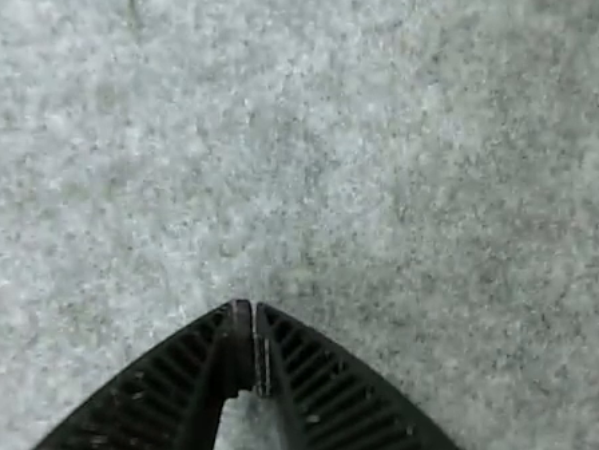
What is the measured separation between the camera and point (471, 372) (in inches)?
5.44

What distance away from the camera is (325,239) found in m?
0.142

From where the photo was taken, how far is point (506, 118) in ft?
0.470

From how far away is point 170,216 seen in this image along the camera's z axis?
0.471ft

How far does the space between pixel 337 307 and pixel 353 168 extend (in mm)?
33

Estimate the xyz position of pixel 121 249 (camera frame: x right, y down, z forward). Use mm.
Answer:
(-42, 6, 143)

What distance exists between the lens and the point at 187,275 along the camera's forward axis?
0.142 m

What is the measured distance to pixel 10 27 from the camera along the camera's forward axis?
0.490 feet

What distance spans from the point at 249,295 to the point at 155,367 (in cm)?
3.9

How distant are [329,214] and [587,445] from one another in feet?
0.246

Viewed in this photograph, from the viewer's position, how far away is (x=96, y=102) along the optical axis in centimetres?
14.7

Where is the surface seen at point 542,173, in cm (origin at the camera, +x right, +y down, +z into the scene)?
(5.6, -1.2, 14.2)

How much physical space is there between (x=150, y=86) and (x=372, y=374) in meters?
0.088

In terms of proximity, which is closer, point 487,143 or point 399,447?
point 399,447

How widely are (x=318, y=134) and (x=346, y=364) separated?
59 mm

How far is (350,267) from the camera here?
0.463 ft

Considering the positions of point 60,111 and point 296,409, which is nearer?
point 296,409

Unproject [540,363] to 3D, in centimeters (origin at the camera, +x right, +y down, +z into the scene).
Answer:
(5.3, 3.1, 13.8)

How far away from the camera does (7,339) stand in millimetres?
142

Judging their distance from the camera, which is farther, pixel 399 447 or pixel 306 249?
pixel 306 249
